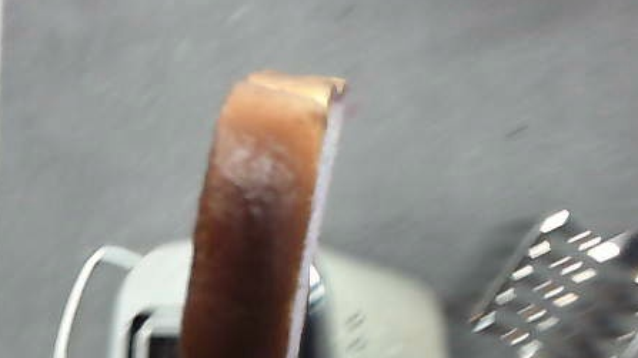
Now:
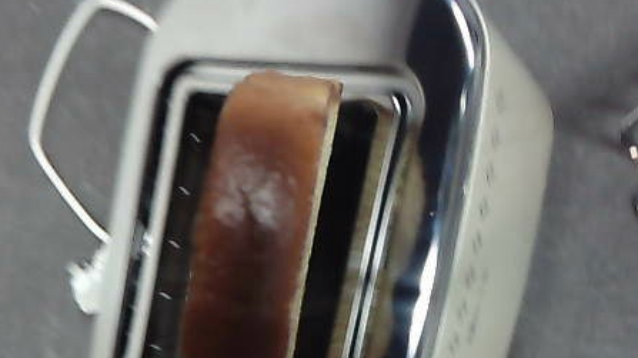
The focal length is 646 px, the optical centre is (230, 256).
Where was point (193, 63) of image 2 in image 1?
[150, 314]
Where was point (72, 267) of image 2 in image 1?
out of view
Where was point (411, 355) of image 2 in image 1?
out of view
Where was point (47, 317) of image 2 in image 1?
out of view
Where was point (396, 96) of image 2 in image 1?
hidden
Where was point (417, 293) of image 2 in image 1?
out of view
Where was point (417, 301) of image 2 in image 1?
out of view
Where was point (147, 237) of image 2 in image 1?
out of view
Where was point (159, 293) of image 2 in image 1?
out of view
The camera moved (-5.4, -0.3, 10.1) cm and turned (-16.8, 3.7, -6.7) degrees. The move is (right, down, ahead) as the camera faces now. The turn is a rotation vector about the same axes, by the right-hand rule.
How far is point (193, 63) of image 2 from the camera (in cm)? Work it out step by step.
Same point in image 1: (150, 314)
Lens distortion: small
Corrected for the turn = (150, 314) rotated by (16.8, -3.7, 6.7) degrees = (110, 110)
Parallax in x = 110 − 193 = -83 px
Pixels from centre = 110 − 230 = -120 px
Depth = (focal length × move right − pixels from centre × move ahead) / parallax = (646 × (-5.4) − (-120) × 10.1) / (-83) = (-3488.4 − (-1212)) / (-83) = -2276.4 / (-83) = 27.4 cm
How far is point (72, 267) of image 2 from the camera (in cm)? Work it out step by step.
Same point in image 1: out of view, so can't triangulate
Depth ≈ 57.6 cm
